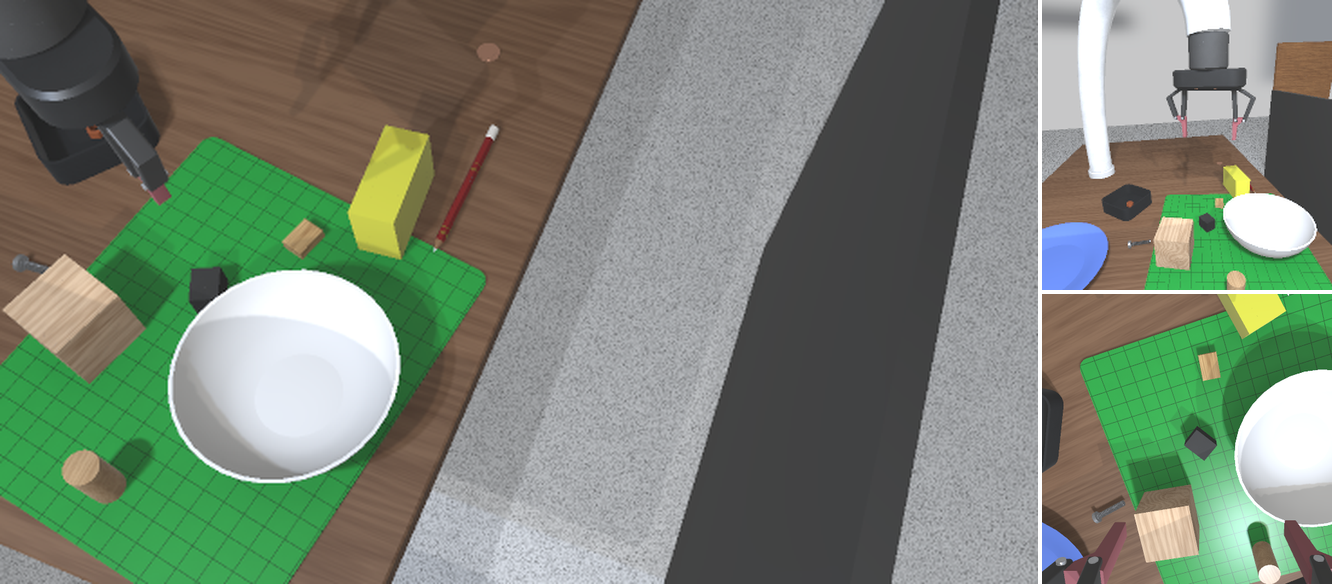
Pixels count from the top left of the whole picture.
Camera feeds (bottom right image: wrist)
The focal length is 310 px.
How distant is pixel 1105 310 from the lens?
1.199 feet

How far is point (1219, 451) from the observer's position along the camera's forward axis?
1.294 ft

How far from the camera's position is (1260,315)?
29.7 centimetres

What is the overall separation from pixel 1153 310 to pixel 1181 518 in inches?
9.58

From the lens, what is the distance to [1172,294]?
0.357 meters

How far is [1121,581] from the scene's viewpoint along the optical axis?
451mm

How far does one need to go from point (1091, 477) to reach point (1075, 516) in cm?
6.3

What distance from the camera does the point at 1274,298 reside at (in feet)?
0.961

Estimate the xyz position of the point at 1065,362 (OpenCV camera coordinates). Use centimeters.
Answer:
(-14.8, -9.3, 38.2)

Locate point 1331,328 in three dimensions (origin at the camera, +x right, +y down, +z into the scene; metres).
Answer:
(0.169, -0.129, 0.352)

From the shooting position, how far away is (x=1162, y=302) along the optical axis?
35.9 centimetres

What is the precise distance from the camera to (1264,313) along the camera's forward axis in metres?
0.297
